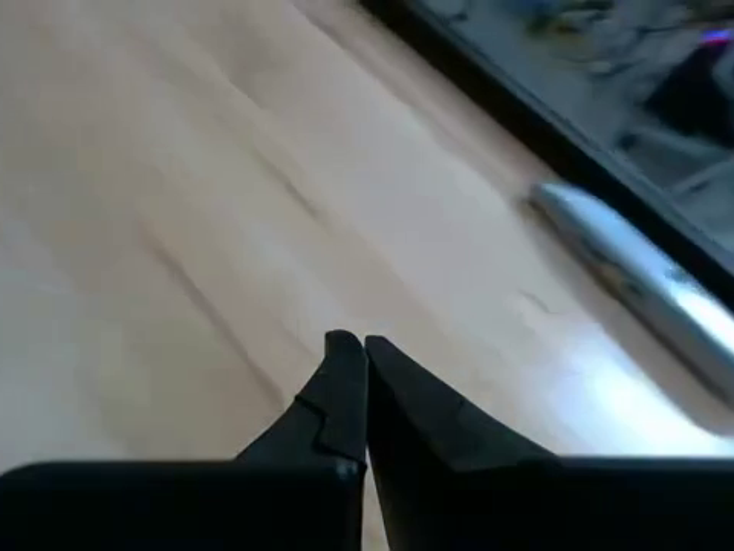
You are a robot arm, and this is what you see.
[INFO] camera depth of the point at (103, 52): 8.7 in
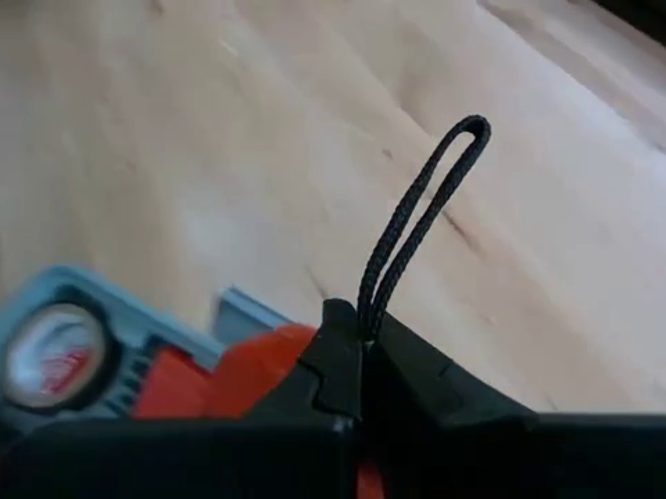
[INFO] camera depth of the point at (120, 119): 9.9 in
